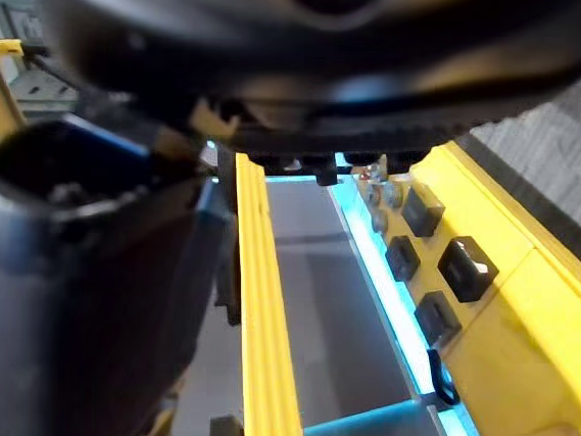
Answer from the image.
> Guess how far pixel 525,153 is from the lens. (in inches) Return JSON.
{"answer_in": 32.3}
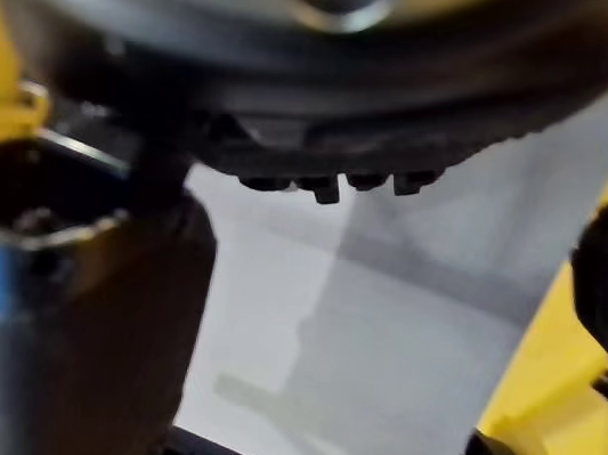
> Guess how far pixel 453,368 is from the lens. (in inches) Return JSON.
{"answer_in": 31.5}
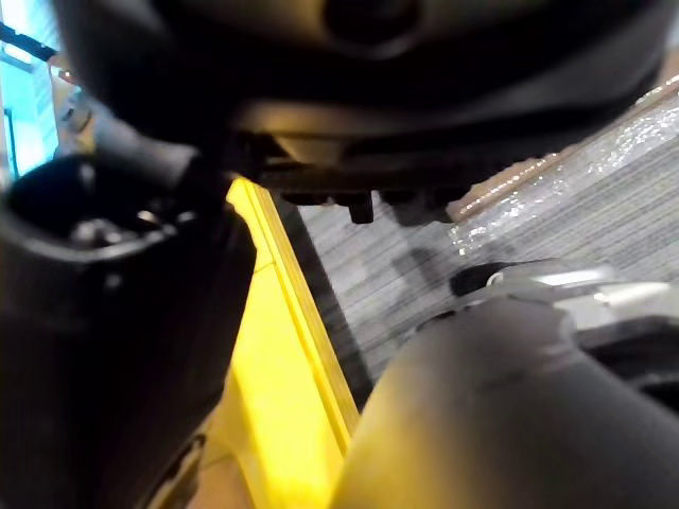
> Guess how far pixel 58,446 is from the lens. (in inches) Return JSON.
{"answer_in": 1.5}
